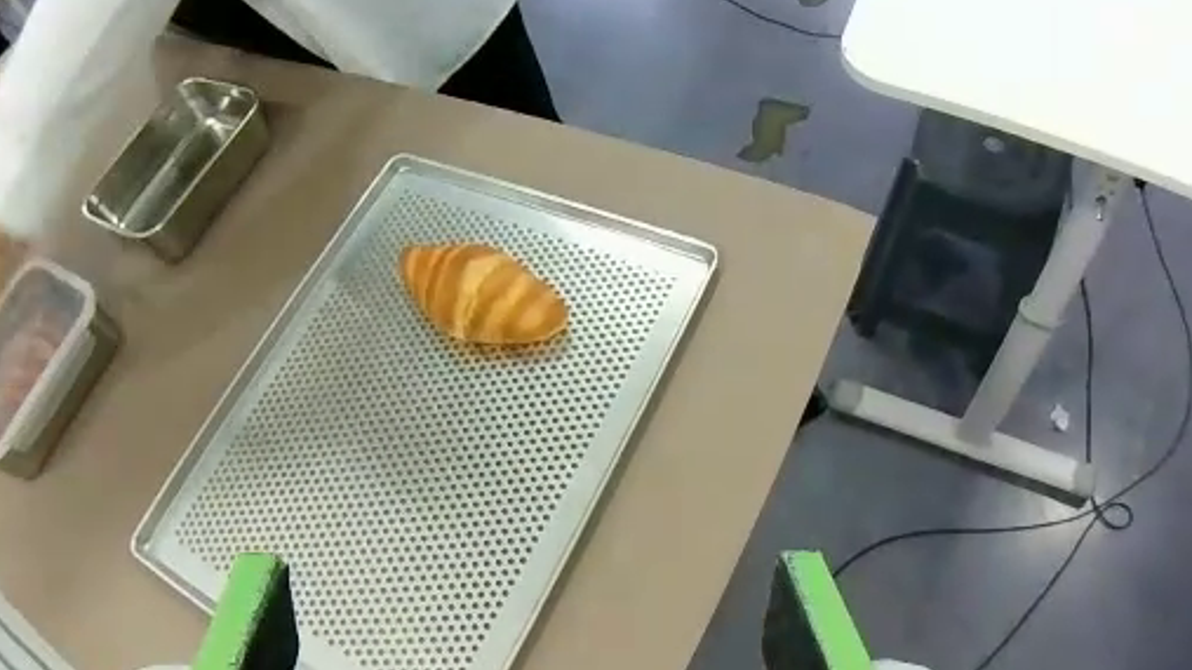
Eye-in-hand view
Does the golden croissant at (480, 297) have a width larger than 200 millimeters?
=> no
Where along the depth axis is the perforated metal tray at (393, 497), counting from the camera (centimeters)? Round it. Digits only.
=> 58
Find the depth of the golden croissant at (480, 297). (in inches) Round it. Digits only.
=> 24
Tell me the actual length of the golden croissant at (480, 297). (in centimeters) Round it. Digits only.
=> 12
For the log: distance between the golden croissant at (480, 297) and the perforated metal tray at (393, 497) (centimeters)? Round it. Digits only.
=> 15
